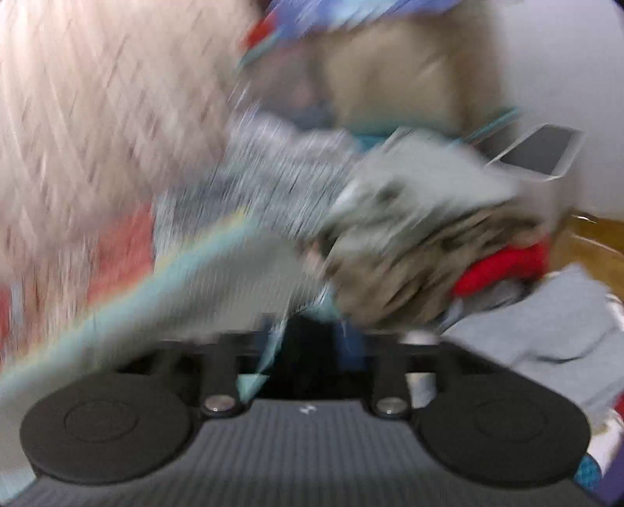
Prompt: From the camera's viewpoint, is pixel (275, 158) closer in than pixel (215, 160)? Write 1 for yes and 0 for no.
Response: 1

Prompt: How far are pixel (126, 132) and pixel (195, 119) from each other?
Response: 33.7 centimetres

Prompt: Nearer to camera: pixel (126, 132), or pixel (167, 172)?
Response: Pixel (126, 132)

Prompt: What depth does the camera see pixel (421, 84) at?
Response: 51.8 centimetres

Prompt: Guess how far pixel (142, 79) is from the lens.
Response: 99.3 centimetres

Prompt: At what distance from the camera does pixel (195, 119) appear?
Response: 120.6 centimetres

